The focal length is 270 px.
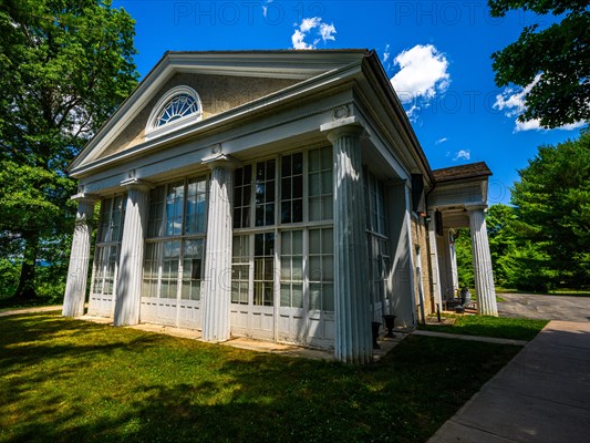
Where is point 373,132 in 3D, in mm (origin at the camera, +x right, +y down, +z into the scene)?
(1808, -2072, 6411)

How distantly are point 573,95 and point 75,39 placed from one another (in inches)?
726

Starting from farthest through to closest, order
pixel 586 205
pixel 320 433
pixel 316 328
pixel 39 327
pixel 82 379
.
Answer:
1. pixel 586 205
2. pixel 39 327
3. pixel 316 328
4. pixel 82 379
5. pixel 320 433

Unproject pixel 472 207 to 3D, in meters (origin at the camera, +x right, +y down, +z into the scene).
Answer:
(7.14, -0.57, 11.38)

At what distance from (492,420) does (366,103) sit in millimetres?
5599

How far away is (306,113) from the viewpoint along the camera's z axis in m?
5.88

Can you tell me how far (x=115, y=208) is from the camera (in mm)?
10491

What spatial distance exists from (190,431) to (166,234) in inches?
276

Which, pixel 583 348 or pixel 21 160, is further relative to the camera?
pixel 21 160

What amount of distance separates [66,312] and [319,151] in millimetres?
10985

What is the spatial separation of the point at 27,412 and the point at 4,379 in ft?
5.67

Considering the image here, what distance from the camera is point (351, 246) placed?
16.7ft

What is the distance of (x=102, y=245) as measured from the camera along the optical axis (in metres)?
10.3

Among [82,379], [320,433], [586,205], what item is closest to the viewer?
[320,433]

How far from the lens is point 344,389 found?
12.7 feet

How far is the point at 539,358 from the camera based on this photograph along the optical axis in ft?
17.8

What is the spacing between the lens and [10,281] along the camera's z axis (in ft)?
46.8

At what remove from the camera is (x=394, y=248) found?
854 cm

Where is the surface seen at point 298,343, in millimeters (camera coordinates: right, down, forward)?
(61, 2736, 6105)

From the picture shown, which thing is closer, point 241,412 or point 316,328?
point 241,412

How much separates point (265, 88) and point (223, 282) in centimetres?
486

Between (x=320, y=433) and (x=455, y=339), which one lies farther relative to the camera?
(x=455, y=339)

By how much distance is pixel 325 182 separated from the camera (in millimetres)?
6405
